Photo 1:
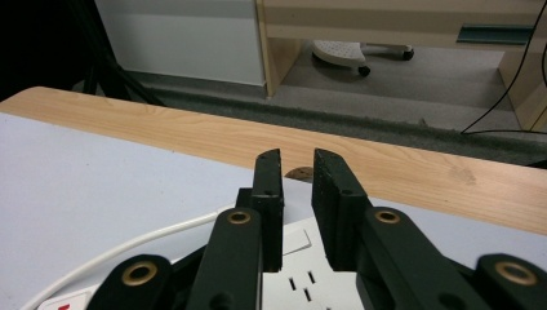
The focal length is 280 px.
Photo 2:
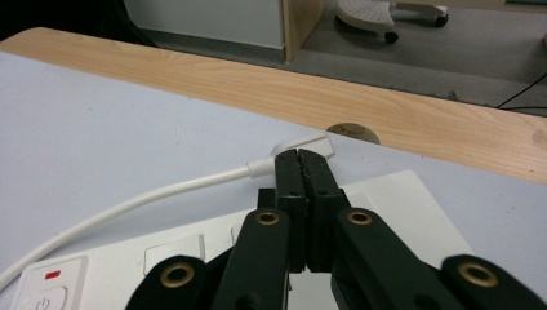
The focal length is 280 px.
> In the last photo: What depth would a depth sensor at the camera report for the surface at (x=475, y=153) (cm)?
approximately 22.1 centimeters
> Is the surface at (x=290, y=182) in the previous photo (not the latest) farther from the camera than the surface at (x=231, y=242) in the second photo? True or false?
true
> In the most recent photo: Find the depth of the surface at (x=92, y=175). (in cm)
approximately 21.0 centimeters
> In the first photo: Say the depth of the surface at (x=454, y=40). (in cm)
approximately 108.4 centimeters
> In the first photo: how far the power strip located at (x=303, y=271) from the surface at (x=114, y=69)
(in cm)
approximately 144.4 centimeters
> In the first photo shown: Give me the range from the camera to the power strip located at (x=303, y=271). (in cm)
approximately 17.9 centimeters
